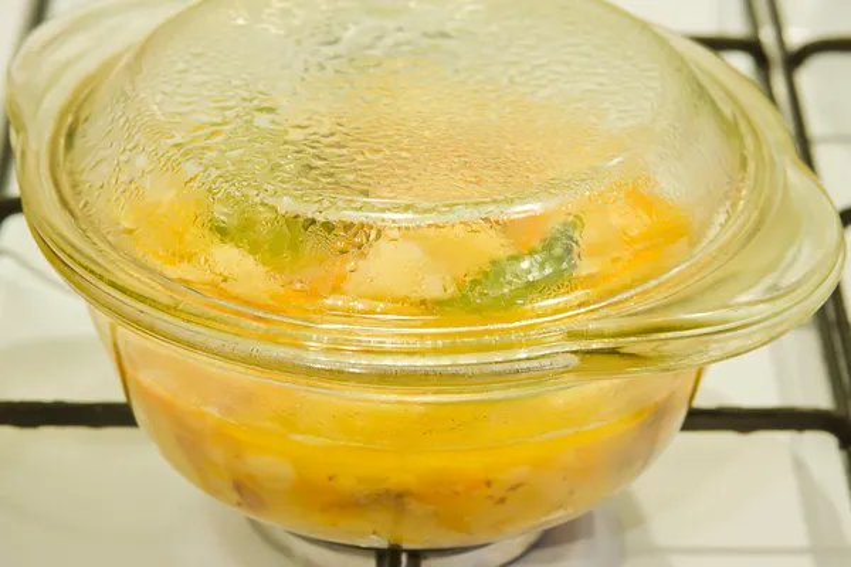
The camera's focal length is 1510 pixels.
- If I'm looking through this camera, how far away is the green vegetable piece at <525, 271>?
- Roughly 455 millimeters
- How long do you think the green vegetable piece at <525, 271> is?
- Roughly 44 millimeters
